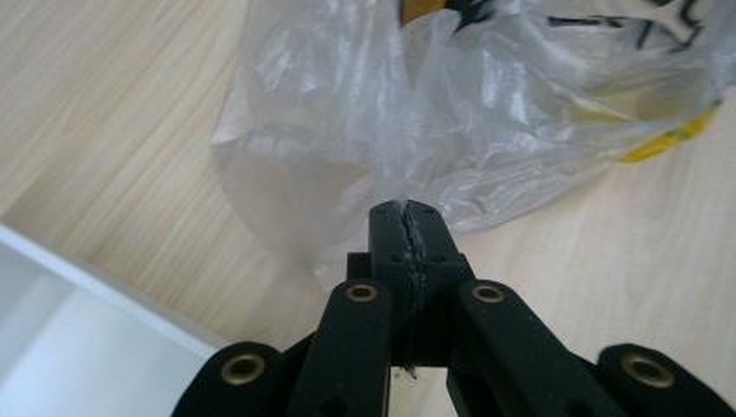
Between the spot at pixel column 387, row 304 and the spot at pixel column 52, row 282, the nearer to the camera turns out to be the spot at pixel column 387, row 304.
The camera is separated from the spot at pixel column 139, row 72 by 257 mm.
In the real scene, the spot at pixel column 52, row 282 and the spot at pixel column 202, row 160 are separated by 103 mm, point to point.
